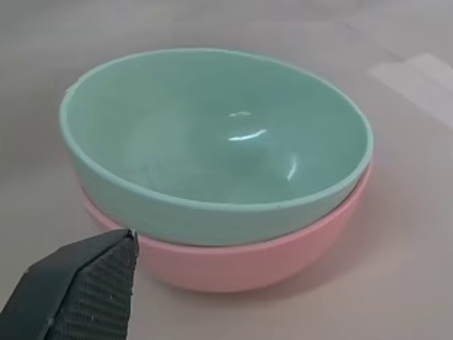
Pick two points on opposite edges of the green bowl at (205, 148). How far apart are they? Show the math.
Real span ≈ 13.0 cm
Endpoints: (68, 148), (372, 148)
Apparent span = 372 − 68 = 304 px
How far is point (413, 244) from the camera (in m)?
0.294
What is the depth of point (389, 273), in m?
0.279
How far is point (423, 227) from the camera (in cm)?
30.4
